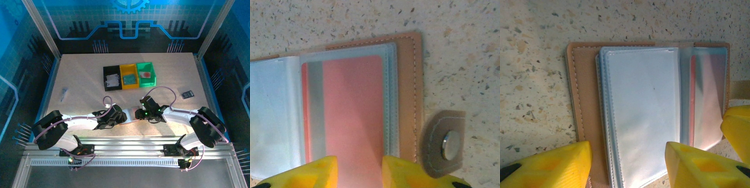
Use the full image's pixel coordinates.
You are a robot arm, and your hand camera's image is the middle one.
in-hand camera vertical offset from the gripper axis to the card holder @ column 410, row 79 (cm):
4.0 up
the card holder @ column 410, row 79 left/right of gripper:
right
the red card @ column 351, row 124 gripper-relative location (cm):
0.5 to the left, 1.3 up, 1.8 forward
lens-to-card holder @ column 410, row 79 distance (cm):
9.3
